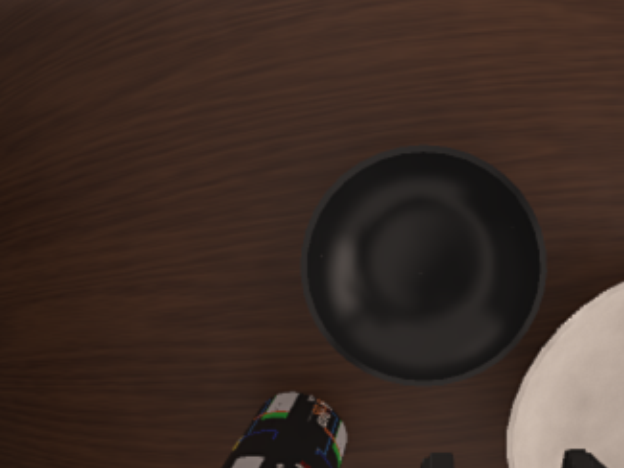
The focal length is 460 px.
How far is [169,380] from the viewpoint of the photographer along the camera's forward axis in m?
0.260

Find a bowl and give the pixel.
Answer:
(423, 265)

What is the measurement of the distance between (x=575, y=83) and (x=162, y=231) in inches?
9.02

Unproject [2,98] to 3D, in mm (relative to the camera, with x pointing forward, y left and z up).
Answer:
(271, 227, 97)

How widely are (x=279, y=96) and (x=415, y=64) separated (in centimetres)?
6.9

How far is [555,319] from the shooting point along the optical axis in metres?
0.203

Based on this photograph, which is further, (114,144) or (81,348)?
(81,348)

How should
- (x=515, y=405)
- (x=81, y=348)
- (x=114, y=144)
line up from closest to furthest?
1. (x=515, y=405)
2. (x=114, y=144)
3. (x=81, y=348)

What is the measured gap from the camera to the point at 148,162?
245 mm

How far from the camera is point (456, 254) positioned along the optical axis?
208 millimetres

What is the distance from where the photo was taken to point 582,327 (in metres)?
0.187

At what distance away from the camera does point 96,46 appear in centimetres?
24.7

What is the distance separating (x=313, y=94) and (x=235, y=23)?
61mm

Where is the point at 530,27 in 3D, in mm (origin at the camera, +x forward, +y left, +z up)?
(190, -101, 105)

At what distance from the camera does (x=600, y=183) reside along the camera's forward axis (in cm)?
19.0

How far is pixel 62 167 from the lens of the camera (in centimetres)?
26.1

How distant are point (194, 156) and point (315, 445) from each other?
15.7 cm
